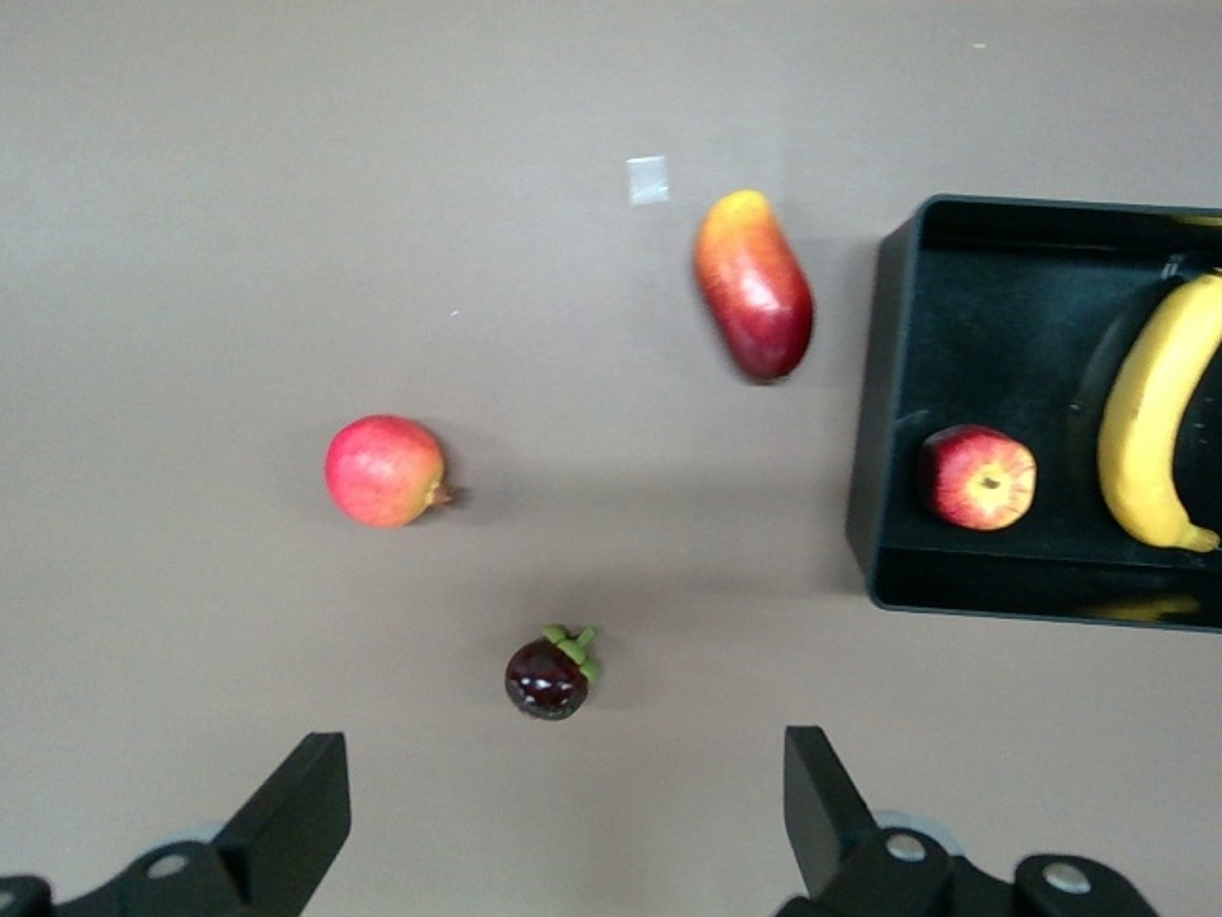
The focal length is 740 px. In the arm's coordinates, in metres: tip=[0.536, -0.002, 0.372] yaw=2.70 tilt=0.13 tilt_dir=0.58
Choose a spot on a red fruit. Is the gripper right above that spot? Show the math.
Red fruit: at (384, 469)
Going straight down, the gripper lands at: (638, 447)
Gap right in the image ≈ -0.164 m
Gap up in the image ≈ -0.001 m
Image right, in the arm's axes = (cos(yaw), sin(yaw)) = (cos(2.70), sin(2.70)) = (-0.904, 0.427)
Image up, in the arm's axes = (-sin(yaw), cos(yaw)) = (-0.427, -0.904)
Move = gap right × image right + gap up × image up = -0.164 × (-0.904, 0.427) + (-0.001) × (-0.427, -0.904) = (0.149, -0.069) m
Goal = tip + move = (0.536, -0.002) + (0.149, -0.069) = (0.685, -0.071) m
Length of the move = √(0.149² + (-0.069)²) = 0.164 m
Lined up (within 0.02 m)? 0.164 ≥ 0.02, so no
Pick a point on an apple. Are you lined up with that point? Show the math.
Apple: at (974, 469)
Going straight down, the gripper lands at: (638, 447)
Gap right in the image ≈ 0.216 m
Gap up in the image ≈ -0.004 m
Image right, in the arm's axes = (cos(yaw), sin(yaw)) = (cos(2.70), sin(2.70)) = (-0.904, 0.427)
Image up, in the arm's axes = (-sin(yaw), cos(yaw)) = (-0.427, -0.904)
Move = gap right × image right + gap up × image up = 0.216 × (-0.904, 0.427) + (-0.004) × (-0.427, -0.904) = (-0.194, 0.096) m
Goal = tip + move = (0.536, -0.002) + (-0.194, 0.096) = (0.342, 0.094) m
Length of the move = √((-0.194)² + 0.096²) = 0.216 m
Lined up (within 0.02 m)? 0.216 ≥ 0.02, so no
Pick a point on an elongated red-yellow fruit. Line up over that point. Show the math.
Elongated red-yellow fruit: at (749, 272)
Going straight down, the gripper lands at: (638, 447)
Gap right in the image ≈ 0.072 m
Gap up in the image ≈ 0.119 m
Image right, in the arm's axes = (cos(yaw), sin(yaw)) = (cos(2.70), sin(2.70)) = (-0.904, 0.427)
Image up, in the arm's axes = (-sin(yaw), cos(yaw)) = (-0.427, -0.904)
Move = gap right × image right + gap up × image up = 0.072 × (-0.904, 0.427) + 0.119 × (-0.427, -0.904) = (-0.116, -0.077) m
Goal = tip + move = (0.536, -0.002) + (-0.116, -0.077) = (0.420, -0.079) m
Length of the move = √((-0.116)² + (-0.077)²) = 0.139 m
Already lined up (within 0.02 m)? 0.139 ≥ 0.02, so no
